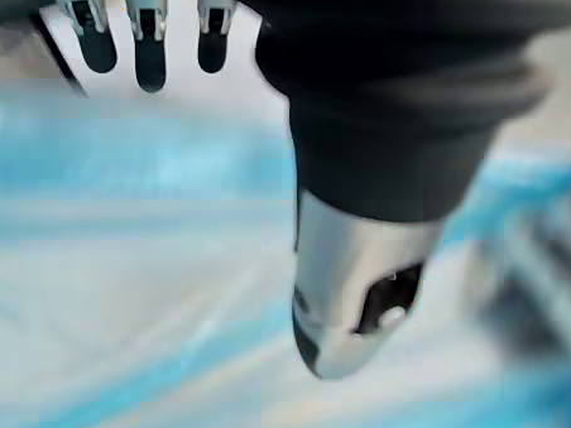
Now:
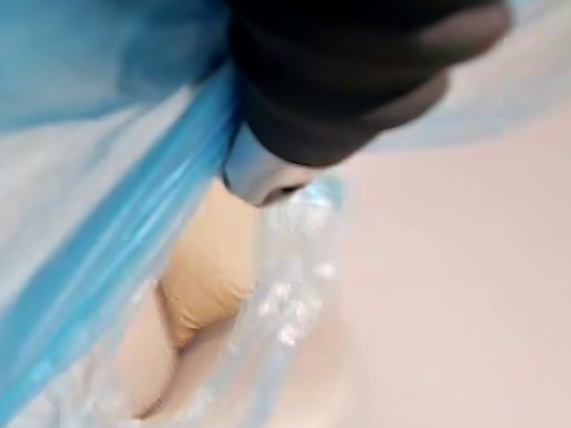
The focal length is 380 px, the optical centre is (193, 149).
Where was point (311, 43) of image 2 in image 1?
on the gripper
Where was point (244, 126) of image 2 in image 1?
on the gripper
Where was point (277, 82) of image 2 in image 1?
on the gripper
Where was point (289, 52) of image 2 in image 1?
on the gripper
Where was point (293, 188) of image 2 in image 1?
on the gripper
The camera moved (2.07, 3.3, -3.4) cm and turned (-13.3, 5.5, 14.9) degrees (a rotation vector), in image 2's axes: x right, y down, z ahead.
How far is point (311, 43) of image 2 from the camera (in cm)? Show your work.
Match in image 1: it moves with the camera, so can't triangulate
Depth by eye ≈ 5.7 cm
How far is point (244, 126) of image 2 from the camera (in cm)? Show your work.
Match in image 1: it moves with the camera, so can't triangulate
Depth by eye ≈ 7.7 cm
